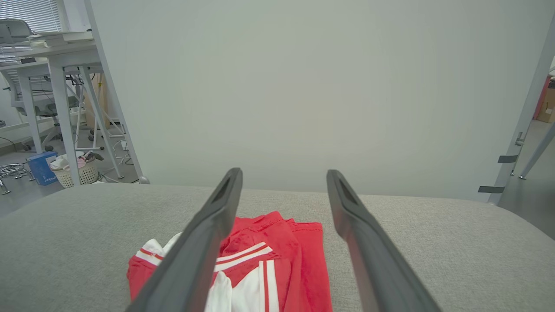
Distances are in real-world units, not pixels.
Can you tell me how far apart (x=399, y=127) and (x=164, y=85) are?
0.705m

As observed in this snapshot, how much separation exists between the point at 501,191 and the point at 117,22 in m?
1.219

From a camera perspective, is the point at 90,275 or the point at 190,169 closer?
the point at 90,275

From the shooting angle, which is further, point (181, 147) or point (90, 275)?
point (181, 147)

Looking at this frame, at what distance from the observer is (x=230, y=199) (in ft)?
0.297

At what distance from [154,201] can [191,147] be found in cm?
32.3

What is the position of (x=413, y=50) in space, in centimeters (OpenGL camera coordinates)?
(31.7, 24.4, -48.5)

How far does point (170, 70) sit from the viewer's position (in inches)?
25.44

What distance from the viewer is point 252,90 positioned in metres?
0.611

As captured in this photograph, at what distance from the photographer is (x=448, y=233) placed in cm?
32.7

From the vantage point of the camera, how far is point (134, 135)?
0.786 metres

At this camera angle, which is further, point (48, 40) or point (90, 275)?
point (48, 40)

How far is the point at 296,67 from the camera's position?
1.832ft

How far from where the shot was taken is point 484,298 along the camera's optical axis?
22.7cm

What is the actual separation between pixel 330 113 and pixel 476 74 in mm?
341

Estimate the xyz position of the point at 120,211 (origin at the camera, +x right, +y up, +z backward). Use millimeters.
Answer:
(-308, -111, -413)

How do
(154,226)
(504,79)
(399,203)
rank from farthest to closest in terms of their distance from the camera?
1. (504,79)
2. (399,203)
3. (154,226)

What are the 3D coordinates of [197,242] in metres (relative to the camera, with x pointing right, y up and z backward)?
(-0.026, -0.029, -0.070)

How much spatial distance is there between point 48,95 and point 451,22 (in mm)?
3174

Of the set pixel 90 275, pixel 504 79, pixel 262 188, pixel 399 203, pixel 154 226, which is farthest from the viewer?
pixel 262 188

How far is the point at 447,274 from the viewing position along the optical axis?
0.847 feet

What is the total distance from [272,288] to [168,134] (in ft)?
2.240

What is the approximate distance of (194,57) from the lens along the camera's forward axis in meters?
0.613
